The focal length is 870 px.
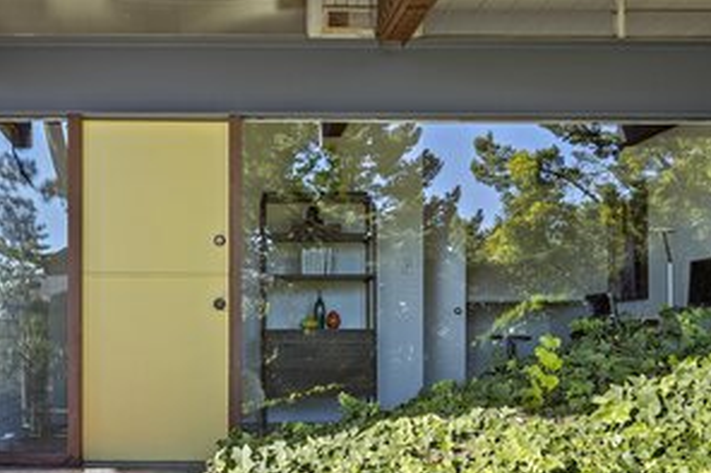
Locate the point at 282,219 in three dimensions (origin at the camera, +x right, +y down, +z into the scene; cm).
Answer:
(-47, -10, 552)

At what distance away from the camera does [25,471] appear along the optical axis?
14.0 feet

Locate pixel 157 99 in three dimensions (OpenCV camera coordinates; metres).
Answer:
(-1.06, -0.73, 4.65)

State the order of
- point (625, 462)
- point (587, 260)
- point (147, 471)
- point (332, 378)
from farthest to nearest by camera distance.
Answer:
1. point (587, 260)
2. point (332, 378)
3. point (147, 471)
4. point (625, 462)

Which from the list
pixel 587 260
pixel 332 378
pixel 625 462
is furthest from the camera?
pixel 587 260

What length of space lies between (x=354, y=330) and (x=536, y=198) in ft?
5.32

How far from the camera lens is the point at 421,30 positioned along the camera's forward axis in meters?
4.92

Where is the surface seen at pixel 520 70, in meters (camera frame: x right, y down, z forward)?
(0.85, -0.87, 4.99)

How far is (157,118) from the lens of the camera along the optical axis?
4.69m

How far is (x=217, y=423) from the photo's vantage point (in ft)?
15.3

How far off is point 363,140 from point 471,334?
1589 mm

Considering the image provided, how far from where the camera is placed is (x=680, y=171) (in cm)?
616

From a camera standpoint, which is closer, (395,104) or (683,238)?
(395,104)

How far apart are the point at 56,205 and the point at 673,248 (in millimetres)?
4148

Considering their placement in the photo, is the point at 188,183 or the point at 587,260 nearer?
the point at 188,183

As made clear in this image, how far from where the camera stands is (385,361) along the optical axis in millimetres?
5715

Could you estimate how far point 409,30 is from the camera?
4591 mm

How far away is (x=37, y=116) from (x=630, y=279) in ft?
13.6

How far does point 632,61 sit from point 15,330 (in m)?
3.66

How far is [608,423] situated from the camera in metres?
3.20

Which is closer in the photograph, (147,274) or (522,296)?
(147,274)

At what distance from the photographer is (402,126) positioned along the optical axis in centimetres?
525

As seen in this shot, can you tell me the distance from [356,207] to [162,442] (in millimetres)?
2157
